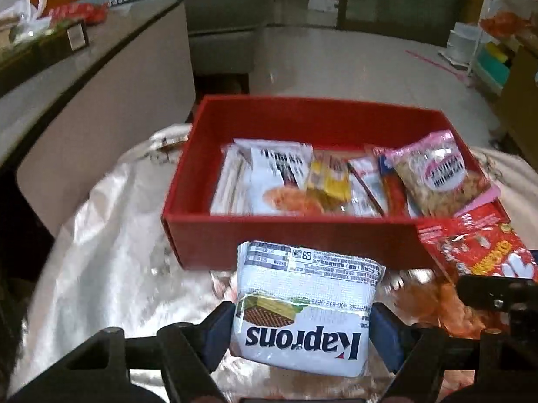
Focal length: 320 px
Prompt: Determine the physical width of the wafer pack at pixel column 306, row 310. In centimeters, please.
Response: Approximately 6.0 cm.

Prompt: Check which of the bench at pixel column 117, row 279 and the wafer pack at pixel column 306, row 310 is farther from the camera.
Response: Looks like the bench.

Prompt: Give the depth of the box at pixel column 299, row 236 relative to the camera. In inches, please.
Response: That's 9.3 in.

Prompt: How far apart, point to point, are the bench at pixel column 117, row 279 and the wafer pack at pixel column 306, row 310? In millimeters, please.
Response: 203 mm or so.

